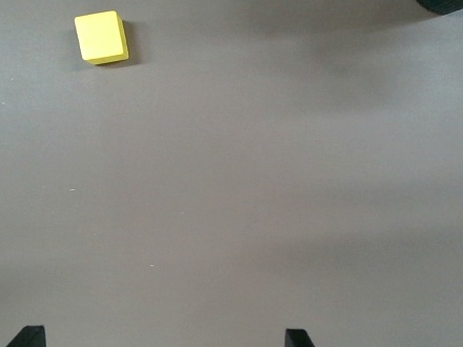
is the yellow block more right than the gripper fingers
nope

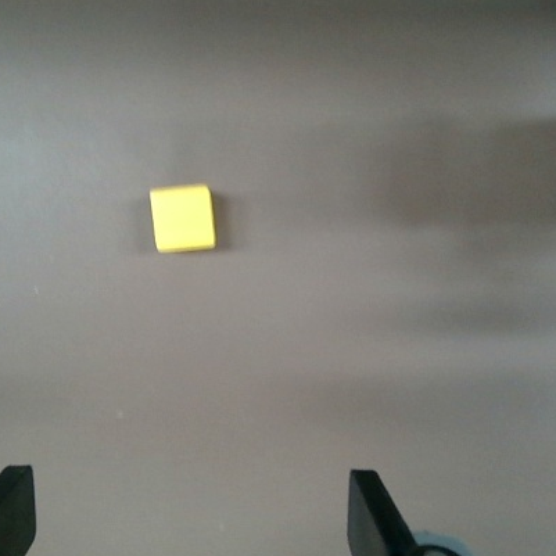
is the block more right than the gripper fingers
nope

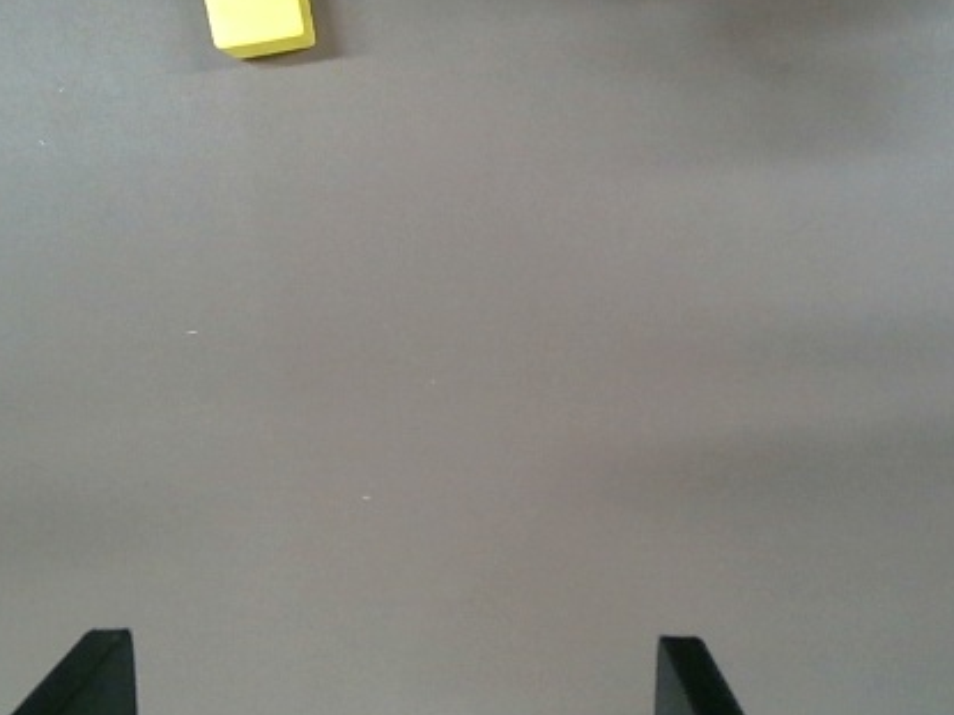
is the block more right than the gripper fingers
nope

